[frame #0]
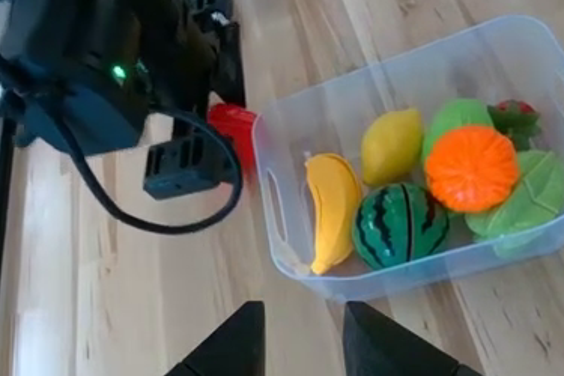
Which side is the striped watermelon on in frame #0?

right

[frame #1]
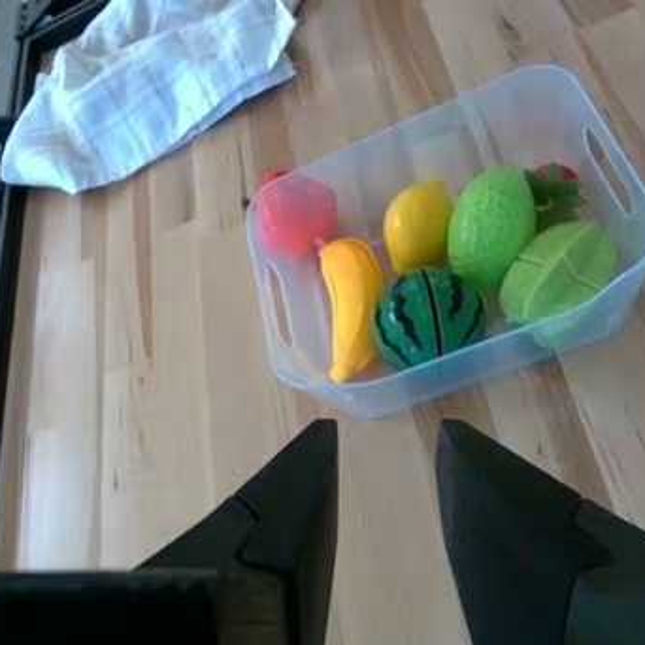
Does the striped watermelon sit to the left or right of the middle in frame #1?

right

